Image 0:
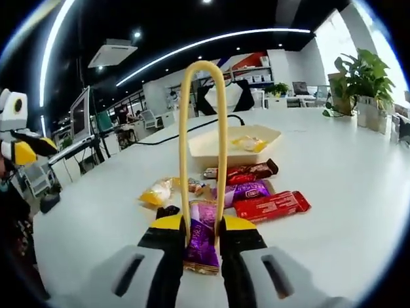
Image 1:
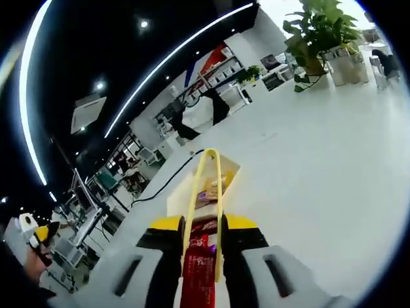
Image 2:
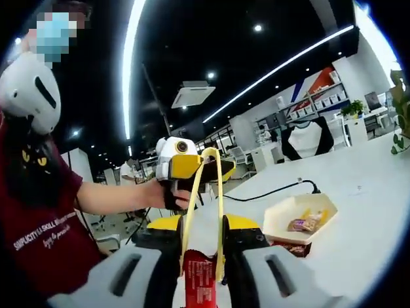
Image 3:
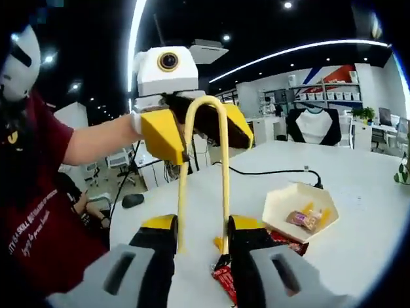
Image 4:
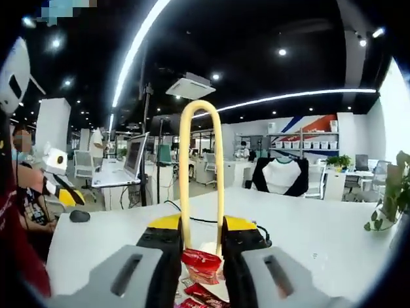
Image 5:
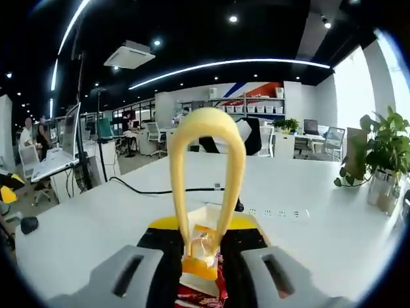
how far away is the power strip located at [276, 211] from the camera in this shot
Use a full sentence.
Measured from the camera, the power strip located at [276, 211] is 0.310 m away.
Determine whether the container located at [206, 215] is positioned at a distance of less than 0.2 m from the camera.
Nope
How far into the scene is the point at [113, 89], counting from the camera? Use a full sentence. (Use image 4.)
The camera is separated from the point at [113, 89] by 2.991 m.
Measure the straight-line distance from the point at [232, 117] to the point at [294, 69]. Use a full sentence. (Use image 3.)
The point at [294, 69] lies at a distance from the point at [232, 117] of about 5.680 m.
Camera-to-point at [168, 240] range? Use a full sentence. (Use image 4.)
The distance from the camera to the point at [168, 240] comes out to 0.063 m.
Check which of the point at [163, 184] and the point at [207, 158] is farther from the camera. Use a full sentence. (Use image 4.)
Between the point at [163, 184] and the point at [207, 158], the object deeper in the scene is the point at [207, 158].
